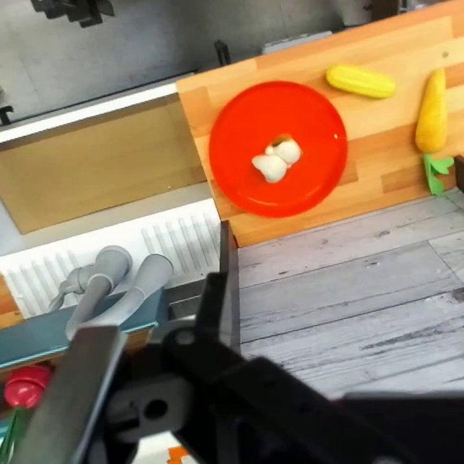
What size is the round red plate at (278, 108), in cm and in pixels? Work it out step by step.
Physical span ≈ 17.5 cm
Edge pixels: (209, 149), (347, 149)
Apparent span = 347 − 209 = 138 px
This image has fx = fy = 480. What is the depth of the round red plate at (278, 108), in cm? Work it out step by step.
Distance from the camera = focal length × physical span / apparent span = 480 × 17.5 / 138 = 60.9 cm
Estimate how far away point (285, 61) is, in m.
0.582
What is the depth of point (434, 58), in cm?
59.7
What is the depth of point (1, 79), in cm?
107.6
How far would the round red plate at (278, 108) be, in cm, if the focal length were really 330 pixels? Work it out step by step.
Distance from the camera = focal length × physical span / apparent span = 330 × 17.5 / 138 = 41.8 cm
